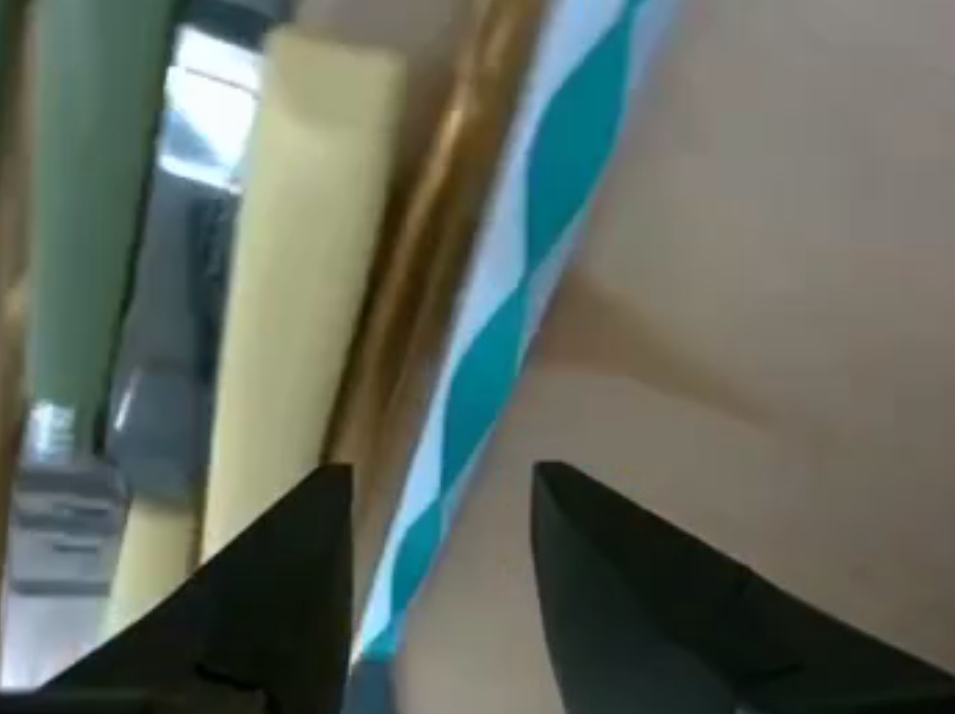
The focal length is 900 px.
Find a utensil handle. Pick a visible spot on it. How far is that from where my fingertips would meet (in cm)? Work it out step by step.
Where the fingertips would meet: at (451, 507), depth ≈ 11.0 cm
Utensil handle: at (336, 84), depth ≈ 10.8 cm
Ahead = object depth − fingertip depth = 10.8 − 11.0 = -0.2 cm
Right of the fingertips ≈ -1.4 cm
Down from the fingertips ≈ -5.1 cm
Distance = √(ahead² + right² + down²) = √((-0.2)² + (-1.4)² + (-5.1)²) = 5.3 cm
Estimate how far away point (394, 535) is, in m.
0.14
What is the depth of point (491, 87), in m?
0.12
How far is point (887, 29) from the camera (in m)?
0.11
